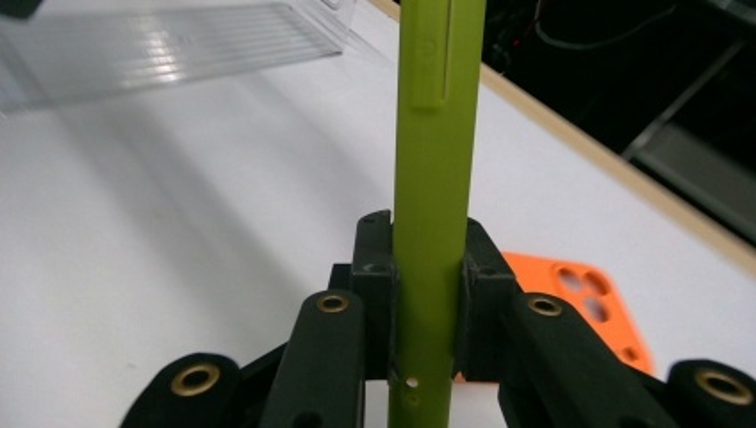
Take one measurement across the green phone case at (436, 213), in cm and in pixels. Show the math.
Real size ~ 1.4 cm
Opposite edges: (395, 212), (466, 215)
Apparent size = sqrt((466 - 395)**2 + (215 - 212)**2) = 71 px
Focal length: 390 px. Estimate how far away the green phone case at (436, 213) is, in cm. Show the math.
Distance = focal length * real size / apparent size = 390 * 1.4 / 71 = 7.7 cm
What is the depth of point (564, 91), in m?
1.355
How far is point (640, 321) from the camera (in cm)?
23.9
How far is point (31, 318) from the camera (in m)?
0.148
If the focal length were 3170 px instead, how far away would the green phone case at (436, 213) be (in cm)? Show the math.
Distance = focal length * real size / apparent size = 3170 * 1.4 / 71 = 62.5 cm
